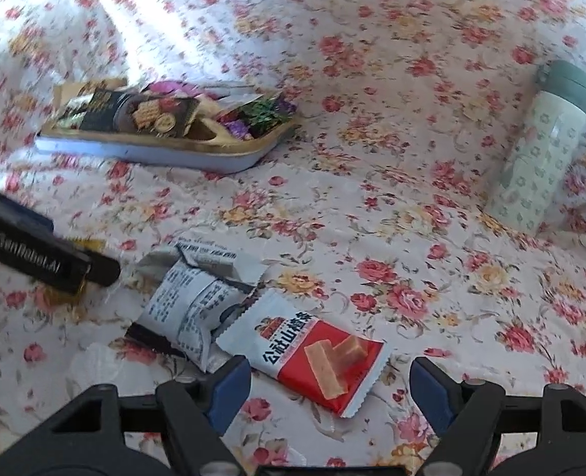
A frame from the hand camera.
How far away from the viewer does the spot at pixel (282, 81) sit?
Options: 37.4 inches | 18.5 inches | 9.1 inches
18.5 inches
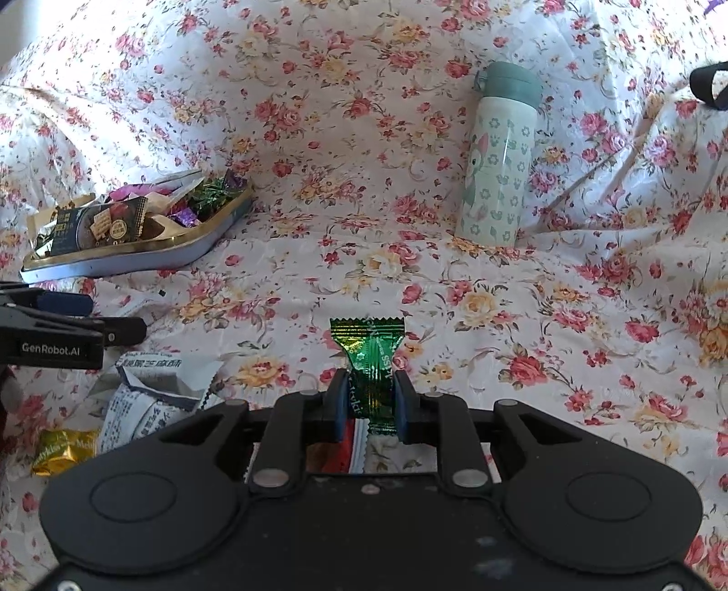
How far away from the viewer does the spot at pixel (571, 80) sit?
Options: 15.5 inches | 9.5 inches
9.5 inches
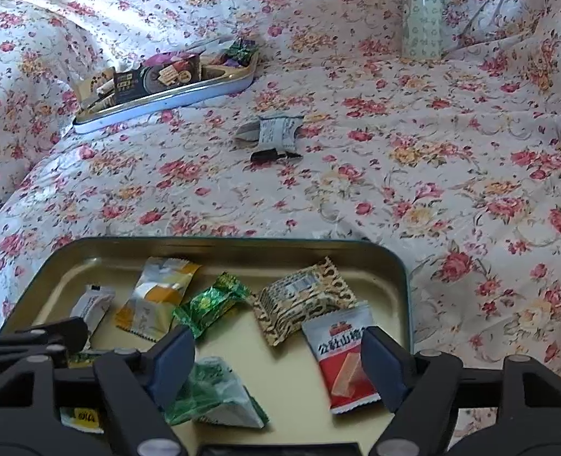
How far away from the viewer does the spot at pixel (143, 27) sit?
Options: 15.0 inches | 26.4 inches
26.4 inches
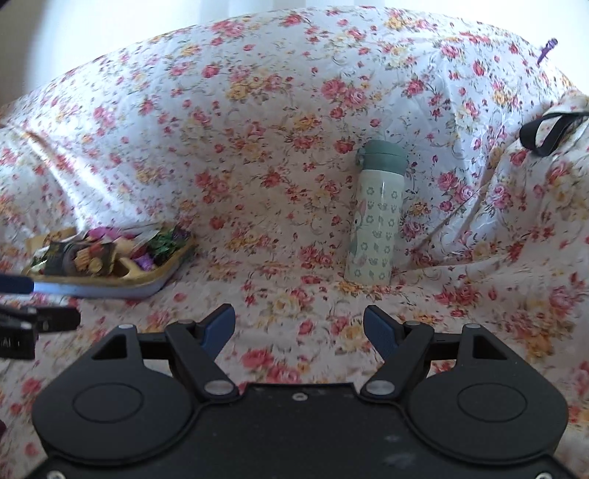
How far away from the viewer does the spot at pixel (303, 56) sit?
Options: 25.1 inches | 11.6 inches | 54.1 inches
11.6 inches
